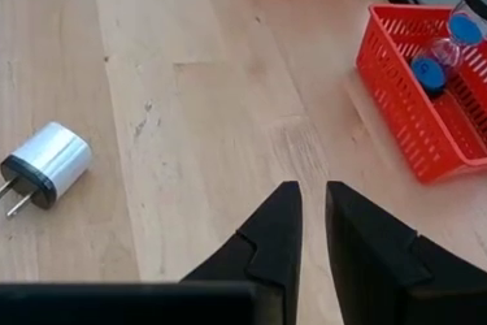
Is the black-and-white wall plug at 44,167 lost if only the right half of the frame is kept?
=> yes
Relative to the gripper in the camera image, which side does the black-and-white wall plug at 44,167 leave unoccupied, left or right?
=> right
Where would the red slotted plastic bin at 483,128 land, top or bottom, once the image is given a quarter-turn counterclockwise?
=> top
